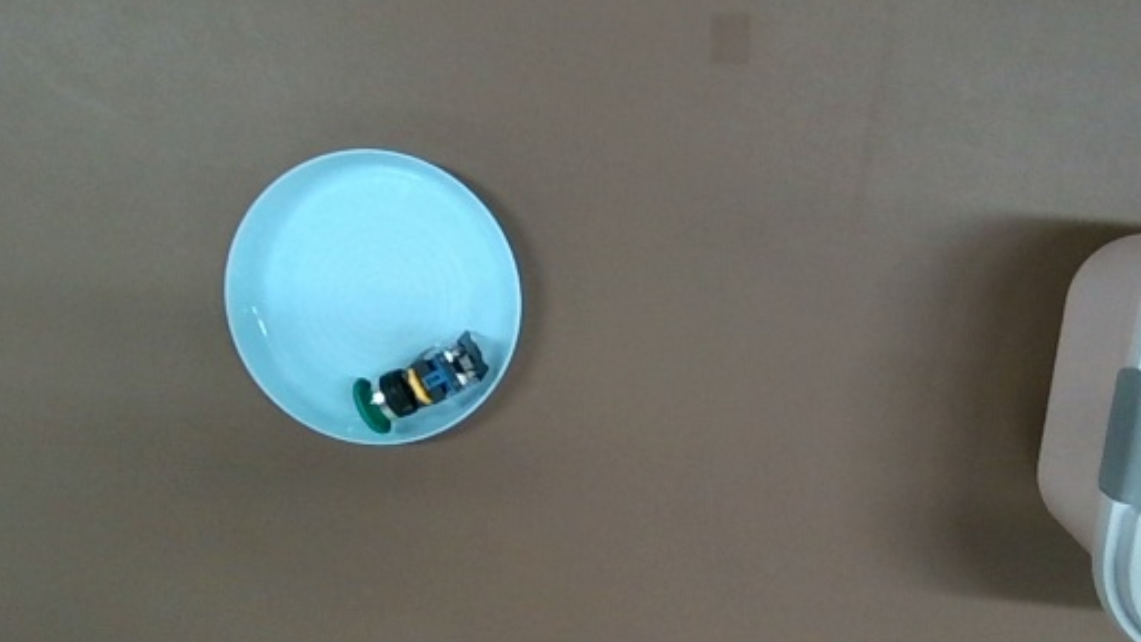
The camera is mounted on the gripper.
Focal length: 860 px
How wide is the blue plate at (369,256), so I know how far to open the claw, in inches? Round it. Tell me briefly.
The width of the blue plate at (369,256) is 7in.

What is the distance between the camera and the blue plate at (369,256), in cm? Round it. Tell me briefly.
From where the picture was taken, the blue plate at (369,256) is about 55cm away.

